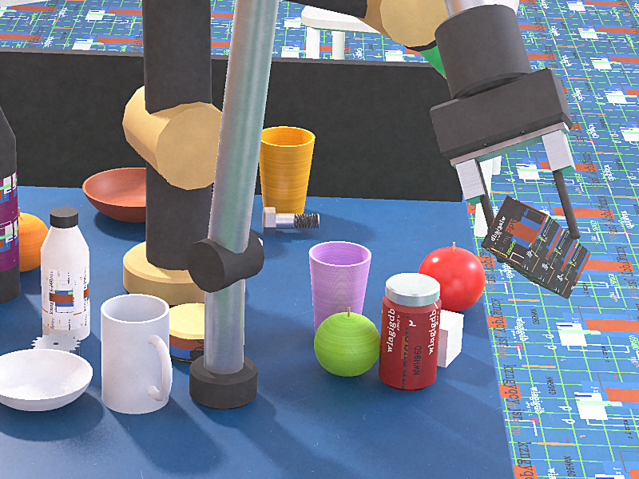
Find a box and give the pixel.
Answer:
[536,247]

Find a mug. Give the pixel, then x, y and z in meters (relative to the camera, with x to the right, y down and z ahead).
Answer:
[135,354], at (-0.182, 0.114, 1.821)

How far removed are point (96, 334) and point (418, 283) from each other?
1.217 feet

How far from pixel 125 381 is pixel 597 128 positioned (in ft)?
9.69

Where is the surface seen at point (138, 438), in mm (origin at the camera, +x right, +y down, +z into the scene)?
(-177, 195, 1802)

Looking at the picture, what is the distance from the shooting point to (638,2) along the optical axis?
570.6cm

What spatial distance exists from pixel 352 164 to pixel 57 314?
70.9cm

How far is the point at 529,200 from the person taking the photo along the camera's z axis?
414.8 cm

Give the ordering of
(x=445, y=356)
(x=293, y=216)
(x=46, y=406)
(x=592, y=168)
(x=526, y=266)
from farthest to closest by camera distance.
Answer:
(x=592, y=168)
(x=293, y=216)
(x=445, y=356)
(x=46, y=406)
(x=526, y=266)

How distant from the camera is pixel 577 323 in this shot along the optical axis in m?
3.57

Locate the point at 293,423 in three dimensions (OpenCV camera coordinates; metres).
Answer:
(-0.026, 0.184, 1.841)

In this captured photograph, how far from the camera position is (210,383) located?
184.8 cm

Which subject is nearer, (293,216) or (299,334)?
(299,334)

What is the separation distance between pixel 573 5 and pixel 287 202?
3493mm

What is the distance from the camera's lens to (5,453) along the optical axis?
5.792 ft

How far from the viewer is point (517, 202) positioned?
147.9cm

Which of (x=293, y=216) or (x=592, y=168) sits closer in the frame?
(x=293, y=216)

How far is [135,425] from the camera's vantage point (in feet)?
5.99

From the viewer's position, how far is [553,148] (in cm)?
156.4
